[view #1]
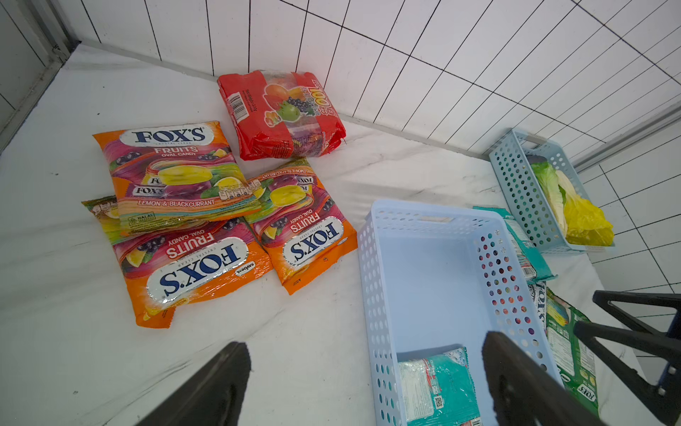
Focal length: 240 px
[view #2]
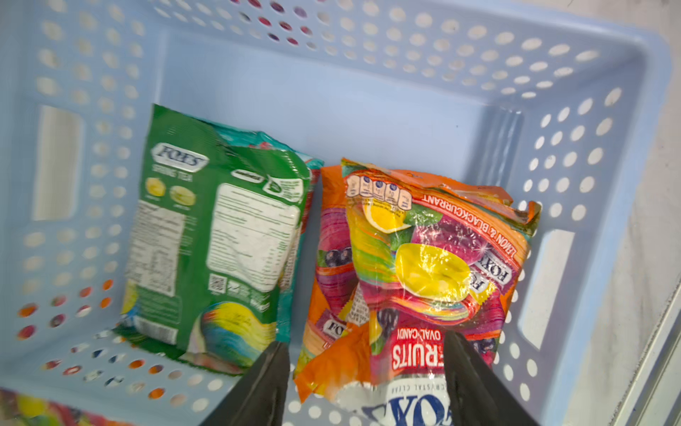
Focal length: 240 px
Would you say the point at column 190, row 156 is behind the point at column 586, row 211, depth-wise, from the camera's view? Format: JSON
{"estimate": true}
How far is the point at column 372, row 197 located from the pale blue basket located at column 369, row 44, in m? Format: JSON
{"estimate_m": 0.100}
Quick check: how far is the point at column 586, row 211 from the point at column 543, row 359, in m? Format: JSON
{"estimate_m": 0.081}
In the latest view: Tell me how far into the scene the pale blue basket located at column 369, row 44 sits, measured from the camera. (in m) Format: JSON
{"estimate_m": 0.155}
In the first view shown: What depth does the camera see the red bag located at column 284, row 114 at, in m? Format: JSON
{"estimate_m": 0.356}
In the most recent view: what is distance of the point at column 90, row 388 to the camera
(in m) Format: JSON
{"estimate_m": 0.148}
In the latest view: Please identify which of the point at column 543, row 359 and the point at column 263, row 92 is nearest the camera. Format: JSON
{"estimate": "point at column 543, row 359"}
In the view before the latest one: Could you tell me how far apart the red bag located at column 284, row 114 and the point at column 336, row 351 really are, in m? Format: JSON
{"estimate_m": 0.318}
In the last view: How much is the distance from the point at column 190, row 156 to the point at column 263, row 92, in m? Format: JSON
{"estimate_m": 0.077}
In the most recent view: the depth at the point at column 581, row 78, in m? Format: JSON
{"estimate_m": 0.135}
